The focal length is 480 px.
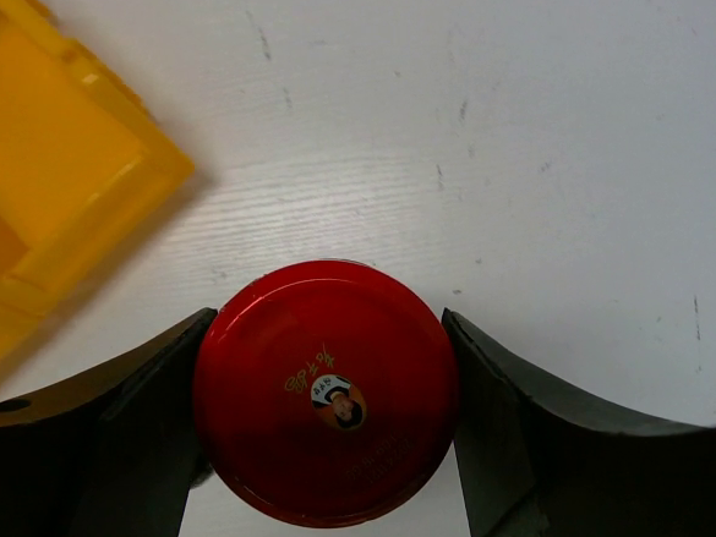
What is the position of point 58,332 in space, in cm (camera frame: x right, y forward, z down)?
(-18.2, 28.5, 3.9)

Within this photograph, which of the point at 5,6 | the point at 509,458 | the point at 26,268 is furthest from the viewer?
the point at 26,268

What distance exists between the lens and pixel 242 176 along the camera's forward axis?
0.942ft

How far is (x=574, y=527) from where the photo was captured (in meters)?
0.065

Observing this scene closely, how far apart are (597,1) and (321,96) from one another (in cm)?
17.7

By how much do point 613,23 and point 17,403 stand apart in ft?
1.128

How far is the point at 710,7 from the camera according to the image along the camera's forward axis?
0.289 m

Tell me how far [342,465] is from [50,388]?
0.212ft

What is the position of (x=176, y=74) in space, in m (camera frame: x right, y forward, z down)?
(-0.110, 0.288, -0.119)

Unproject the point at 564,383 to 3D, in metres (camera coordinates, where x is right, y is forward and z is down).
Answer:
(0.039, 0.091, 0.022)

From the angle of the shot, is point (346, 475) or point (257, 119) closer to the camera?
point (346, 475)

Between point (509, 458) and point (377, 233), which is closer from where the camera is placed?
point (509, 458)

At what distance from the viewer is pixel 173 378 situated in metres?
0.109

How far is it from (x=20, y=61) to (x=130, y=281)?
0.495 ft

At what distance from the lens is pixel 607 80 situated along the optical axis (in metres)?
0.288

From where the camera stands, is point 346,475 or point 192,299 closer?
point 346,475

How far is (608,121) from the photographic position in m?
0.287

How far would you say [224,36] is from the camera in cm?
28.9

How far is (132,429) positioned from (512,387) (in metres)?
0.071

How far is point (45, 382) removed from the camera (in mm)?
285

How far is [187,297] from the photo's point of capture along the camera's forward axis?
0.286 m

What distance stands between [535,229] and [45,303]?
0.278 m

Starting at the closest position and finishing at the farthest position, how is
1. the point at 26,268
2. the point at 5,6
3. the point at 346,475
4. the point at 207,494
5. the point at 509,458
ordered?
the point at 509,458
the point at 346,475
the point at 5,6
the point at 26,268
the point at 207,494
